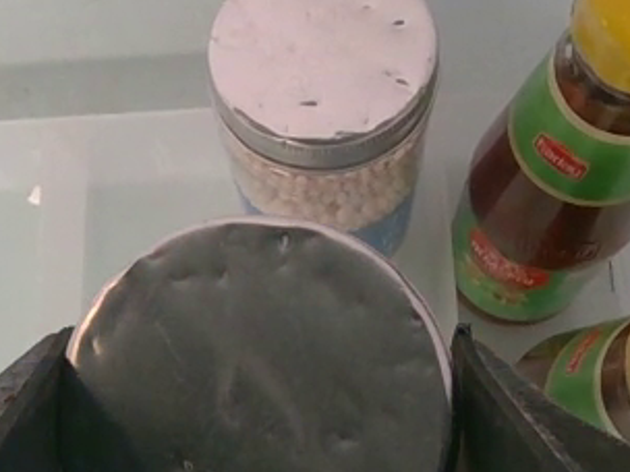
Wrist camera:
Question: Point (452, 172) is how far from the camera?
[1] 65.7 cm
[2] 37.3 cm
Answer: 2

Question: Point (197, 330) is how far from the camera?
[1] 7.0 cm
[2] 12.5 cm
Answer: 2

Question: What depth would a depth sensor at the camera report for point (125, 278)?
[1] 19.3 cm
[2] 12.7 cm
[3] 29.3 cm
[4] 44.4 cm
Answer: 2

Question: distance from camera to point (197, 123)?
[1] 53.6 cm
[2] 37.0 cm
Answer: 2

Question: Compute the depth of point (363, 102) in camera coordinates.
[1] 9.9 cm
[2] 4.5 cm
[3] 21.6 cm
[4] 2.1 cm
Answer: 3

Question: I need to know which of point (556, 96) and point (40, 431) is farther from the camera.
[1] point (556, 96)
[2] point (40, 431)
Answer: 1

